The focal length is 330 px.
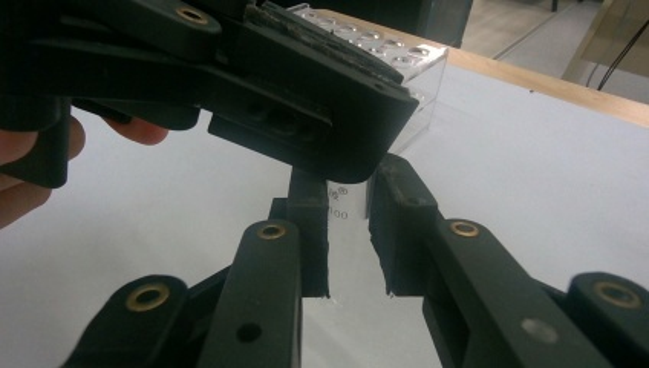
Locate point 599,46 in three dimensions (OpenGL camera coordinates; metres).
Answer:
(0.979, 0.487, -1.176)

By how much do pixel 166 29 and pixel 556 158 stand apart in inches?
12.08

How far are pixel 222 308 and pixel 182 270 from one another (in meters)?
0.164

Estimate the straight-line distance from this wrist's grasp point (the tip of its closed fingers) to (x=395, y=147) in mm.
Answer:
168

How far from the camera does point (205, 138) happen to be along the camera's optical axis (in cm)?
28.9

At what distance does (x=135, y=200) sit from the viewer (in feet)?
0.778

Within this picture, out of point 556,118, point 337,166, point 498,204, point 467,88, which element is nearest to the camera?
point 337,166

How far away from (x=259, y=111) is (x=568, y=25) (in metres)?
3.230

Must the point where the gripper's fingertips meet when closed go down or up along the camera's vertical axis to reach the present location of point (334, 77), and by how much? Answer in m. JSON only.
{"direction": "up", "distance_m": 0.033}

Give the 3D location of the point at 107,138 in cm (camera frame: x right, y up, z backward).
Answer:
(-18.8, 3.9, -28.7)

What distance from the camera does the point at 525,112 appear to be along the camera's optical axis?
1.068 ft

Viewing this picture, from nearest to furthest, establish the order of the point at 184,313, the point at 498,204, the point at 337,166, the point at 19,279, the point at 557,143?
the point at 184,313 < the point at 337,166 < the point at 19,279 < the point at 498,204 < the point at 557,143

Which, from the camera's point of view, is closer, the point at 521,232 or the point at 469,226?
the point at 469,226

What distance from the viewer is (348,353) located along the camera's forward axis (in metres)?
0.166

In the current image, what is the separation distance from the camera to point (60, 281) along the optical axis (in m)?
0.192

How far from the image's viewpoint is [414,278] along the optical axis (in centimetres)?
8.3

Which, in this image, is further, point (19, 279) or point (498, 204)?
point (498, 204)

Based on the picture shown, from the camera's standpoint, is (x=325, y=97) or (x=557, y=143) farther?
(x=557, y=143)

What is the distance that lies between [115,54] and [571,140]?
34.7cm

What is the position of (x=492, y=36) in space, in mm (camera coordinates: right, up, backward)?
(1148, 1009, -2259)

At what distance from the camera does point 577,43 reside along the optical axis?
7.253ft

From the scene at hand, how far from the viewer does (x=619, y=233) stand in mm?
221

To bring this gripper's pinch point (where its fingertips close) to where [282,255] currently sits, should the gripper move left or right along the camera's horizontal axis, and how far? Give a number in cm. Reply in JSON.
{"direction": "left", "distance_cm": 1.7}

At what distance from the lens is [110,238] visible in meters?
0.213

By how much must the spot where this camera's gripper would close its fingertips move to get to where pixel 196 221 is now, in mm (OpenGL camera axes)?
(-95, -19, -112)

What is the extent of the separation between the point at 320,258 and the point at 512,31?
282.9 centimetres

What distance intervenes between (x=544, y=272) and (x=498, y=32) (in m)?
2.615
